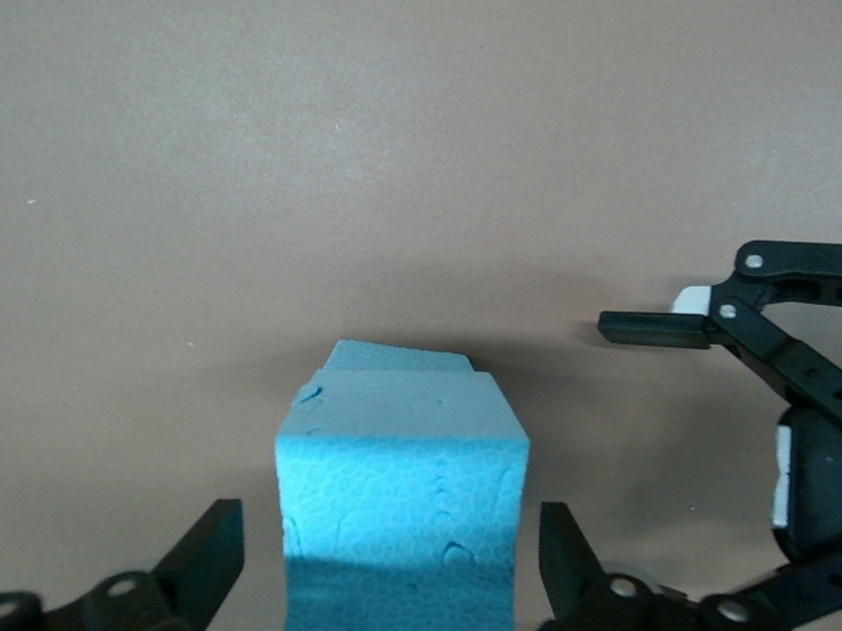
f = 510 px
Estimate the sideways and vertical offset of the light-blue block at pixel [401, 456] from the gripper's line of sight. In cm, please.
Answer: right: 0.5; up: 3.4
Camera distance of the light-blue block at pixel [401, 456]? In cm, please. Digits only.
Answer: 12.2
